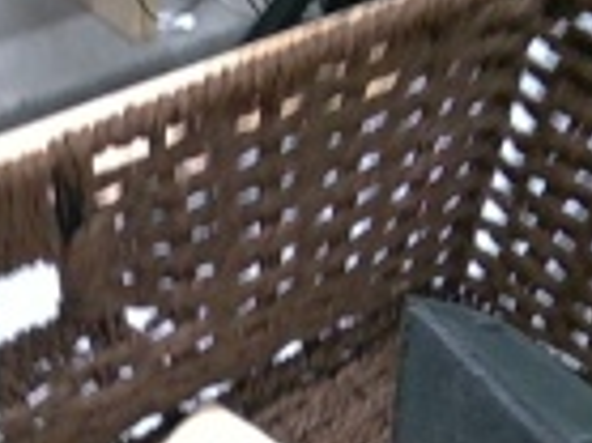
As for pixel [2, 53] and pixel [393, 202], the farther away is pixel [2, 53].
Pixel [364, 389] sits 29.4 centimetres from the camera.
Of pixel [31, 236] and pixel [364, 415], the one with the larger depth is pixel [364, 415].
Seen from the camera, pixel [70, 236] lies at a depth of 20.8 centimetres.
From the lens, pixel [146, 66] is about 166.4 centimetres away.
